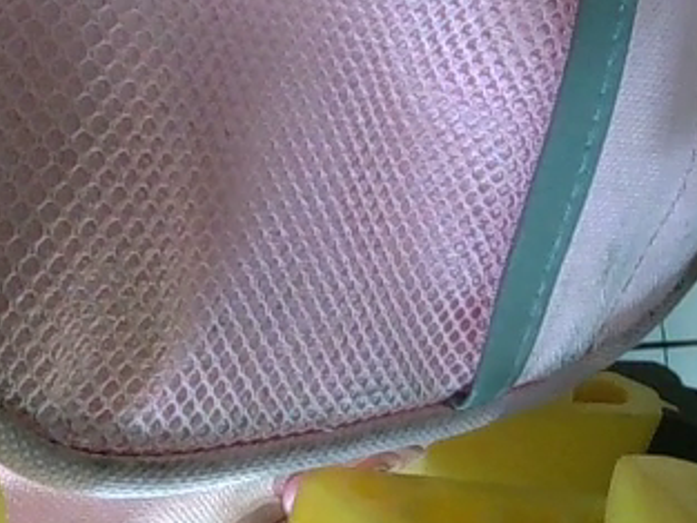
Operator: The spot at x=693, y=366 closer than the spot at x=34, y=123? Answer yes or no.
Robot: no
